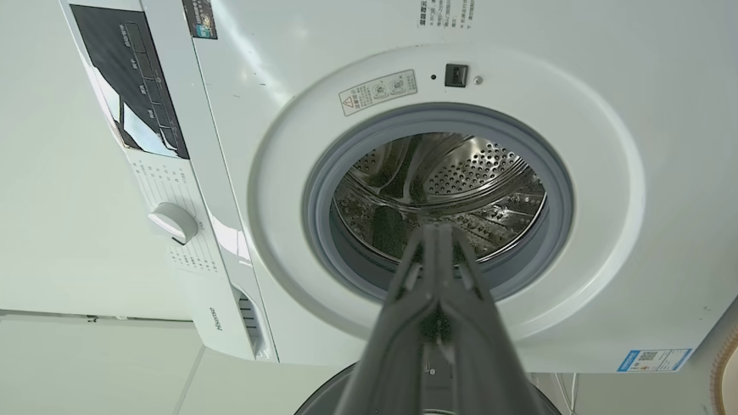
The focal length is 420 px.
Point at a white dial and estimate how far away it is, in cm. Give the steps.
Location: (170, 217)
Opposite edges: (157, 207), (193, 235)
Apparent size = sqrt((193 - 157)^2 + (235 - 207)^2) = 46 px
True size ≈ 5.3 cm
Depth = focal length * true size / apparent size = 420 * 5.3 / 46 = 48.4 cm
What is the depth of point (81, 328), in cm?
173.3
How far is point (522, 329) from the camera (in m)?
0.666
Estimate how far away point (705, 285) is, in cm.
59.6
